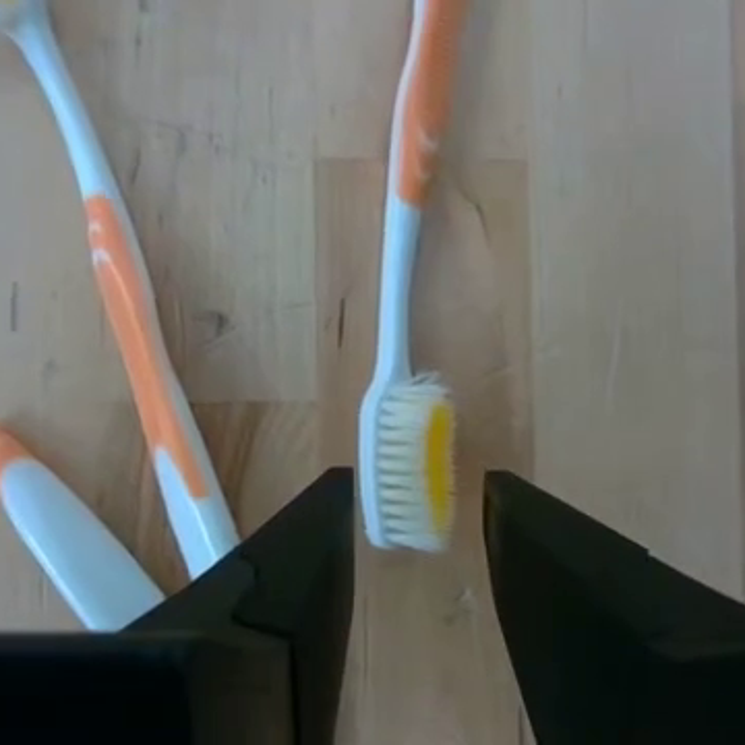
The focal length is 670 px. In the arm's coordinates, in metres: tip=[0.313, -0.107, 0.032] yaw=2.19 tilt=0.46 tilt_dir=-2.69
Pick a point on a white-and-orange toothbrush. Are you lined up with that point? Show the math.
White-and-orange toothbrush: at (406, 414)
Where the gripper would land: (411, 491)
Error right in the image ~ 0.000 m
Error up in the image ~ 0.014 m
Image right, in the arm's axes = (cos(yaw), sin(yaw)) = (cos(2.19), sin(2.19)) = (-0.580, 0.814)
Image up, in the arm's axes = (-sin(yaw), cos(yaw)) = (-0.814, -0.580)
Move = error right * image right + error up * image up = 0.000 * (-0.580, 0.814) + 0.014 * (-0.814, -0.580) = (-0.011, -0.008) m
Target = tip + move = (0.313, -0.107) + (-0.011, -0.008) = (0.302, -0.115) m
Length of the move = sqrt((-0.011)**2 + (-0.008)**2) = 0.014 m
Lined up (within 0.02 m)? 0.014 < 0.02, so yes
